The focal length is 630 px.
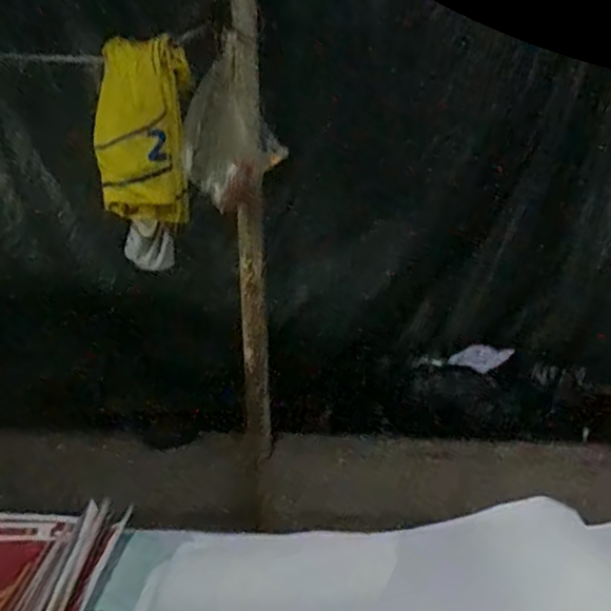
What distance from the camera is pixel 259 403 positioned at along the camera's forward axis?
1.58 meters

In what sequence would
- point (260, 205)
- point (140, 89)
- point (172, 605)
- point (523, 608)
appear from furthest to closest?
point (260, 205), point (140, 89), point (172, 605), point (523, 608)

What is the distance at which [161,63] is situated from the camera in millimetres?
1325

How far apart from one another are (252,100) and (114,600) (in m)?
1.00

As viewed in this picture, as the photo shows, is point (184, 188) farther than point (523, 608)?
Yes

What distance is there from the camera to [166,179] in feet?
4.52

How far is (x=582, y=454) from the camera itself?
5.829ft

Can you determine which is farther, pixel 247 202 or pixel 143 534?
pixel 247 202

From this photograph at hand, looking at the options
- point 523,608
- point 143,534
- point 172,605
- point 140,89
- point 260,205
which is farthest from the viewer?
point 260,205

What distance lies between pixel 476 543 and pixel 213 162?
0.90 meters

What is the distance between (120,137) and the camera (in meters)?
1.32

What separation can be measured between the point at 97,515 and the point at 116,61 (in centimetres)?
88.7

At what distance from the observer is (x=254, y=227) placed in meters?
1.48

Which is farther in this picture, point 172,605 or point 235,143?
point 235,143

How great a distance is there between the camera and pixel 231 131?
1343mm

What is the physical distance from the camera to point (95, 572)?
104.6 cm

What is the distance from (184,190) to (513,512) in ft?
3.06

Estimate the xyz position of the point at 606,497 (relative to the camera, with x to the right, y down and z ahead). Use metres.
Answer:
(0.809, 0.517, 1.702)

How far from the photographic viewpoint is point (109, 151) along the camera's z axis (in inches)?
52.10

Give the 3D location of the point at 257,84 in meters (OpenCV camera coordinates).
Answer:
(-0.106, -0.486, 1.394)

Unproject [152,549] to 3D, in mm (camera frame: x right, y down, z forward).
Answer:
(-268, 427, 1108)

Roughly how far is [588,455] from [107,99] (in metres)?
1.53

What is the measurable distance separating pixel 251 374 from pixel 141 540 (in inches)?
20.13
